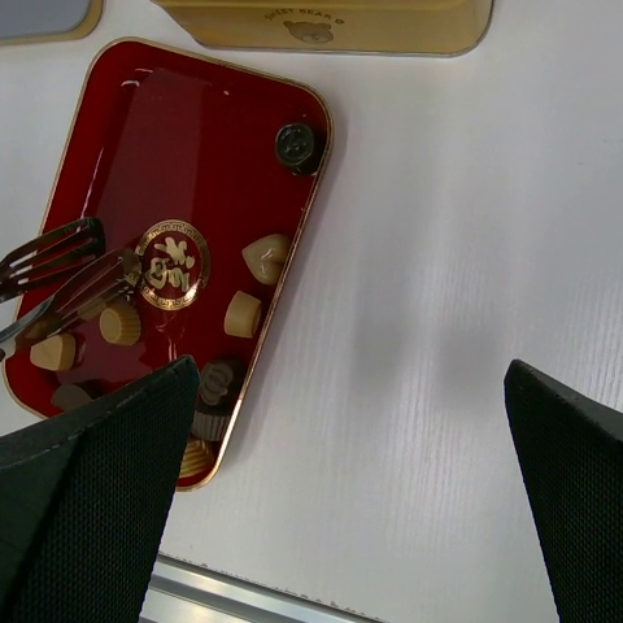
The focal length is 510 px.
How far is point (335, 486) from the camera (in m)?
0.285
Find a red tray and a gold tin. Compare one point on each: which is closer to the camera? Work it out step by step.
Red tray: at (173, 135), depth ≈ 31.1 cm
Gold tin: at (399, 26), depth ≈ 24.5 cm
Depths: 24.5 < 31.1
Closer: gold tin
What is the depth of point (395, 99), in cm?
27.5
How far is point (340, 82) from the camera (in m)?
0.283
